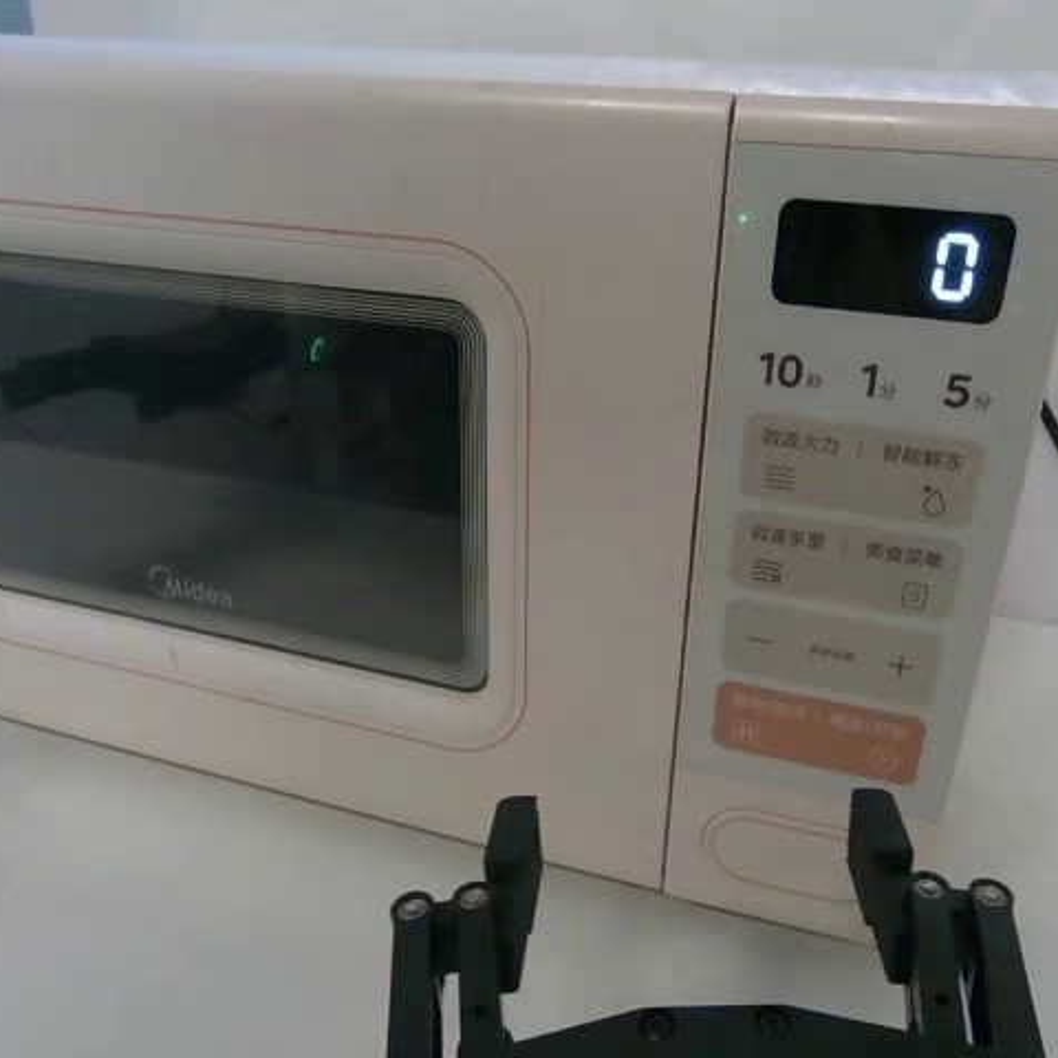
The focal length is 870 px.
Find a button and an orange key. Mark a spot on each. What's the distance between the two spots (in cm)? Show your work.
Button: pixel (776, 849), depth ≈ 26.7 cm
Orange key: pixel (823, 728), depth ≈ 24.8 cm
Gap in the image plane ≈ 4.3 cm
Depth gap = 26.7 - 24.8 = 1.9 cm
Distance = sqrt(gap in the image plane^2 + depth gap^2) = sqrt(4.3^2 + 1.9^2) = 4.7 cm
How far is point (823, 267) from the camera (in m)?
0.204
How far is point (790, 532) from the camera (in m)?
0.230
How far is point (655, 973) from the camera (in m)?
0.273
